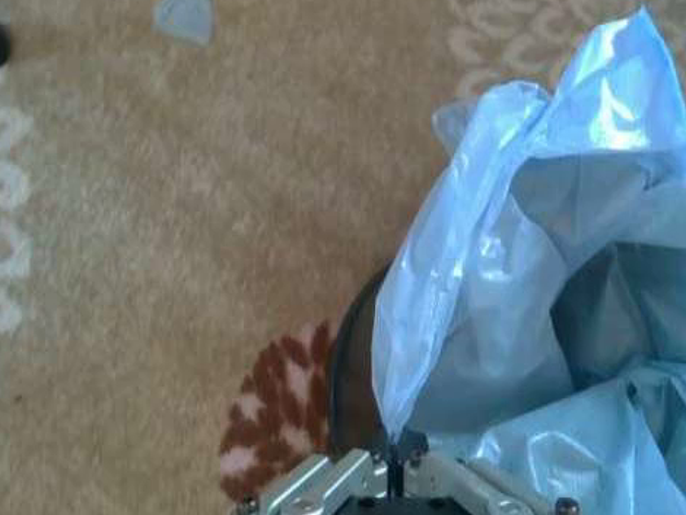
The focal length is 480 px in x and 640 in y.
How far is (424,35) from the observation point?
542 millimetres

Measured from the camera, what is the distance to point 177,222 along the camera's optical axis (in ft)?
1.53

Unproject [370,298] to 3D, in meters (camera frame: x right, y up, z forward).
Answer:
(0.028, -0.031, 0.474)

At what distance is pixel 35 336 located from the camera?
0.43 m

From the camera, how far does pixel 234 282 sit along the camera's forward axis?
1.525 feet

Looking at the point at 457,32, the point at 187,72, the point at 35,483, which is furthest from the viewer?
the point at 457,32

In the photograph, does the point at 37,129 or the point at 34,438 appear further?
the point at 37,129

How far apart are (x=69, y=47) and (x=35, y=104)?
53 mm

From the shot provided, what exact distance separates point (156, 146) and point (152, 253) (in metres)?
0.08

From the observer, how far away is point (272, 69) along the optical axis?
1.672 feet

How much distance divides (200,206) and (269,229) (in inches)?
2.68

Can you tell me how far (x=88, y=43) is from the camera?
0.49 m

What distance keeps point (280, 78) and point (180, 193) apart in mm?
138

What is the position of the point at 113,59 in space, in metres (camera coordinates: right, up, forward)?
(-0.227, 0.147, 0.487)

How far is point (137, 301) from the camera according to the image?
1.472 ft

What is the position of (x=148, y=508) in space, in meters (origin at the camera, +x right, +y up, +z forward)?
(-0.172, -0.167, 0.419)

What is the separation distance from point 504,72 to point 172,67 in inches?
14.37

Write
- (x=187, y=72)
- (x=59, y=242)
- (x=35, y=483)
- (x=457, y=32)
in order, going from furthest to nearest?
(x=457, y=32), (x=187, y=72), (x=59, y=242), (x=35, y=483)

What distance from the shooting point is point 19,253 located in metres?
0.44

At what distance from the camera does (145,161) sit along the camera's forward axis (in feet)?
1.55

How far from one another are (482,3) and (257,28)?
263 mm

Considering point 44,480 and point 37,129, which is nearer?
point 44,480

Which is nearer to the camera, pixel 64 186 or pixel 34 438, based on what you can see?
pixel 34 438
